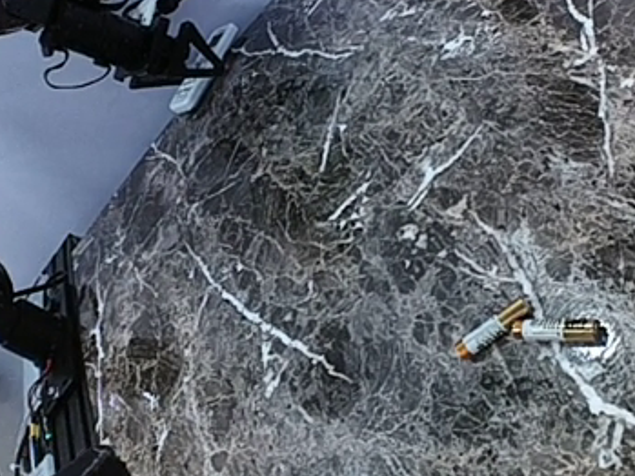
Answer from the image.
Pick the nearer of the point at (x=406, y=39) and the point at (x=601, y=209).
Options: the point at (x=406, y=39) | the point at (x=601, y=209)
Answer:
the point at (x=601, y=209)
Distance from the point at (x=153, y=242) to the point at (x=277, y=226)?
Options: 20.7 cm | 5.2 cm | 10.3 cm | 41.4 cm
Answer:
20.7 cm
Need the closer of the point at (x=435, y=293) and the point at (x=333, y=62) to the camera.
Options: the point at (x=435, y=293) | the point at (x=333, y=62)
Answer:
the point at (x=435, y=293)
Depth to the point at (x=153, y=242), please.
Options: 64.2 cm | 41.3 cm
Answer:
64.2 cm
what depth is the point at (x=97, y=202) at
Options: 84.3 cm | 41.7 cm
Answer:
84.3 cm
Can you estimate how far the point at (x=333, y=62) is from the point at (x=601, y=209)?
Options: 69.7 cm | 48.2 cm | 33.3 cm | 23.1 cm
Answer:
33.3 cm
